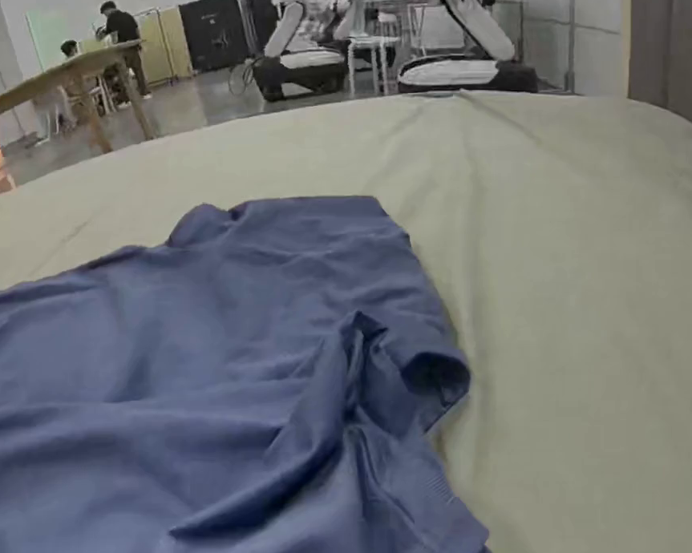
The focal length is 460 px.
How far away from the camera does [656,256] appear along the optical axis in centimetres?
31.1

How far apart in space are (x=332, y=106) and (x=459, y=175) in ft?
1.673

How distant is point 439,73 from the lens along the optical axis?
214.0 cm

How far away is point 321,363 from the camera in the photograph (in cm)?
20.2

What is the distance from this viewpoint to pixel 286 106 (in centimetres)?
341.7

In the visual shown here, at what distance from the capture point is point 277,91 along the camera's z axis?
11.349 feet

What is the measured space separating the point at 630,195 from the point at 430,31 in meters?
4.736

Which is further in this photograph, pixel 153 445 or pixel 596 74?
pixel 596 74

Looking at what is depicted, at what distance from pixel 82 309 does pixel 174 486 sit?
0.219 metres

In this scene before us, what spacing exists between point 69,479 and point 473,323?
23.3cm

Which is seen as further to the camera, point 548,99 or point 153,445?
point 548,99

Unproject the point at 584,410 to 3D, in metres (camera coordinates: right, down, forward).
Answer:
(0.118, 0.060, 0.196)

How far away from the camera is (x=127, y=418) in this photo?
0.632ft

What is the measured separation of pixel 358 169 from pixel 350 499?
422mm

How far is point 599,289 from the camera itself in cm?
27.8

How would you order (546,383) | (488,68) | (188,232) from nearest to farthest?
(546,383) → (188,232) → (488,68)

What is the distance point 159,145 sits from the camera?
2.822ft

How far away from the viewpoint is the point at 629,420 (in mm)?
187

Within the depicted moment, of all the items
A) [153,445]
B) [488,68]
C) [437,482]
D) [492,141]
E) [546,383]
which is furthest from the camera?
[488,68]

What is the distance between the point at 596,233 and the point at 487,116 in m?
0.415

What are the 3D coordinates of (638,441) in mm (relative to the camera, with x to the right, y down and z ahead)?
(140, 69, 176)

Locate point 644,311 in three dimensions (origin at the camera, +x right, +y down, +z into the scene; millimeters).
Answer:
(192, 11, 256)

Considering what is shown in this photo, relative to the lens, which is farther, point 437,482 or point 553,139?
point 553,139
